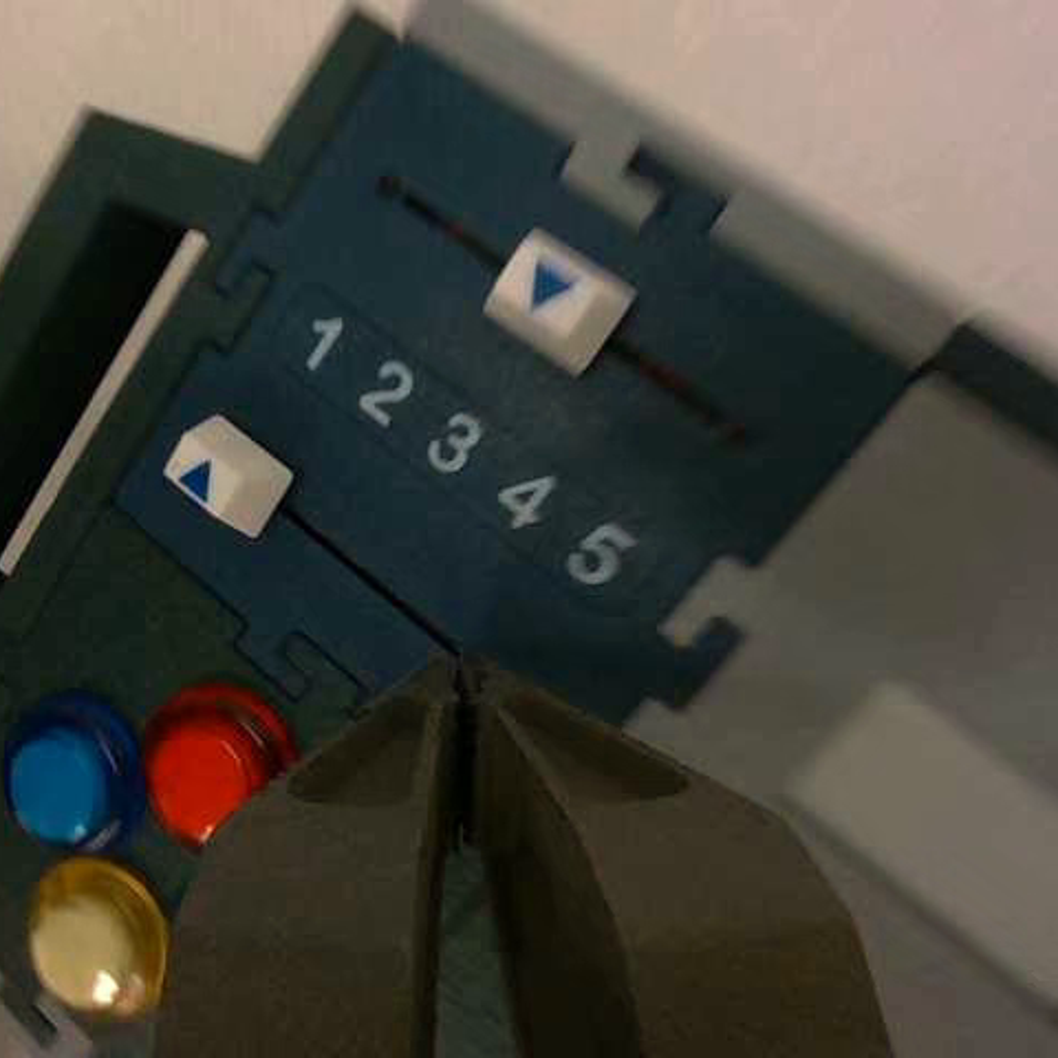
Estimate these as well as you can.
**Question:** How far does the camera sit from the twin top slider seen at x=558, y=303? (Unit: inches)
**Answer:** 5.3

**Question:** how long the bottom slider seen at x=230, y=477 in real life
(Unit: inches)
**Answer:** 0.8

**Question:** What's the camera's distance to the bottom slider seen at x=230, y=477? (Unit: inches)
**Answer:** 6.1

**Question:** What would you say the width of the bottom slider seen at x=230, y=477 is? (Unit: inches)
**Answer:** 0.6

